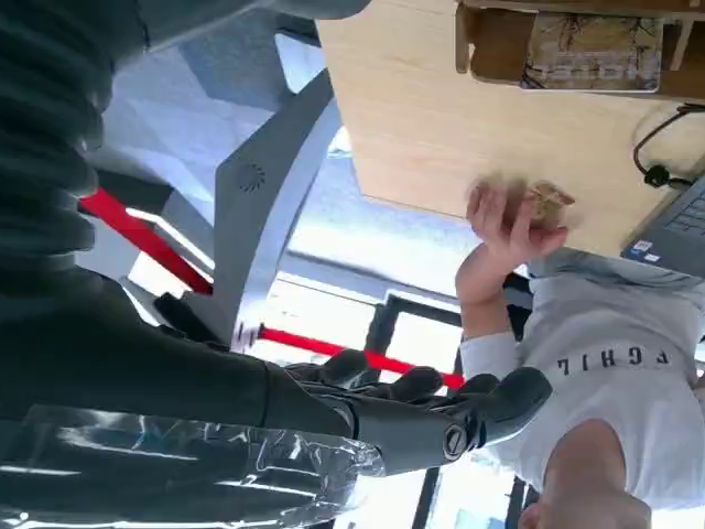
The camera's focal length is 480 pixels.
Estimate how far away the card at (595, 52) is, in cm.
19.7
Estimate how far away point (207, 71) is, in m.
1.852
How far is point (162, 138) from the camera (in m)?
2.531
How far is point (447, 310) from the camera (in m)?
3.519
